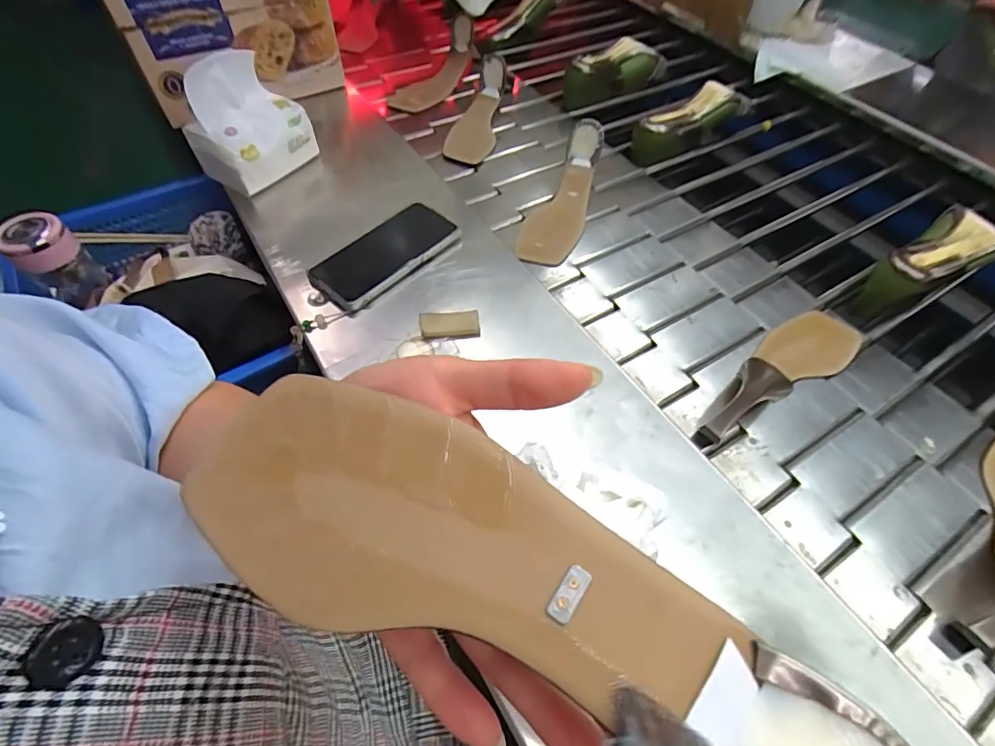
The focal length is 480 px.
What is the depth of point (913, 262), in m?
0.56
